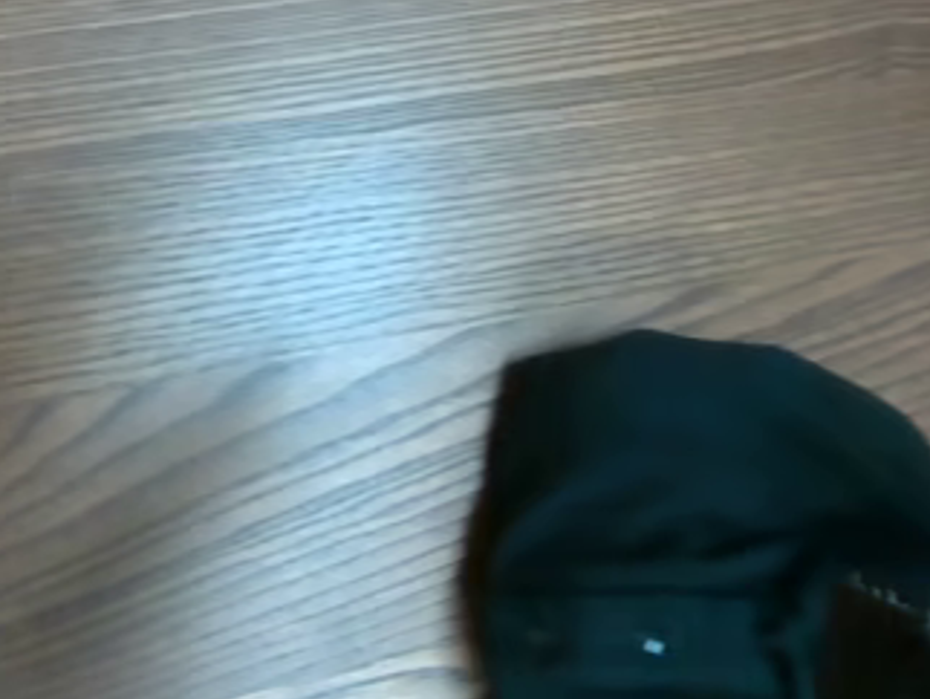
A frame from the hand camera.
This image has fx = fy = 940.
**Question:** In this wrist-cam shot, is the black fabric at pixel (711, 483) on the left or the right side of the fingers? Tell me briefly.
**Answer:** Right, judging by the image.

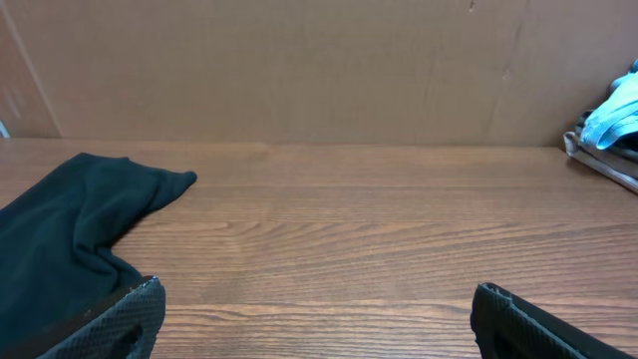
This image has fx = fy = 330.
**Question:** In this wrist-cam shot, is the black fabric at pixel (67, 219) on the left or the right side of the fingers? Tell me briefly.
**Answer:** Left, judging by the image.

